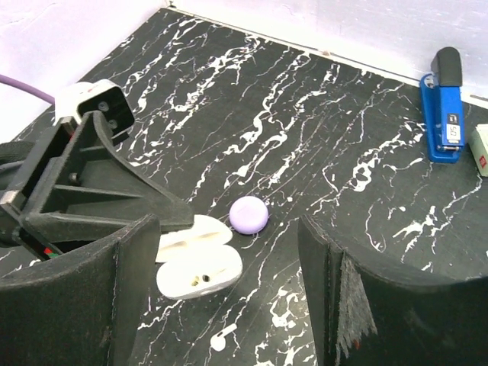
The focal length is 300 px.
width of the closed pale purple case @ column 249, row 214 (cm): 5.1
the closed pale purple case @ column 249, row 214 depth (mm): 372
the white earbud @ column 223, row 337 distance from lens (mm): 329
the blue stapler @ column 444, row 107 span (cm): 15.1
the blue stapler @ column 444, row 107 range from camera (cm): 36.8
